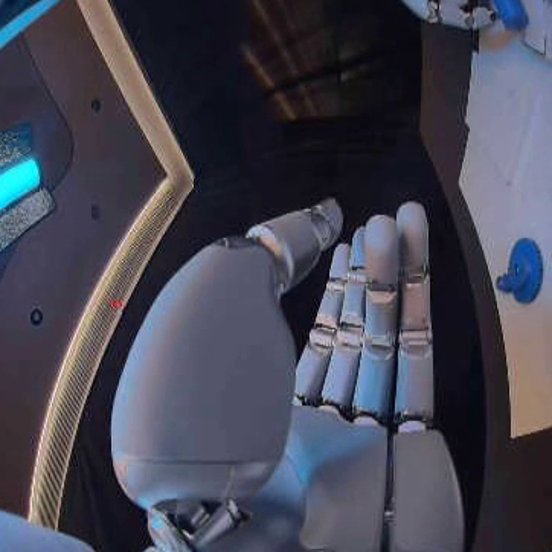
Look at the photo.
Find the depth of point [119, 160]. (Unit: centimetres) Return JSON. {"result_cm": 142.9}
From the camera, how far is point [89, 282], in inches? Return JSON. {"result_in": 47.9}
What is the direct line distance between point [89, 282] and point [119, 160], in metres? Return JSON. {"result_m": 0.883}
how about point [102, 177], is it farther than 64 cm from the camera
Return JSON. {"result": true}
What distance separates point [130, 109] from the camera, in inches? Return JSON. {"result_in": 57.1}
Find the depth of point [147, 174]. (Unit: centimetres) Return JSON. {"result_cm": 168.9}
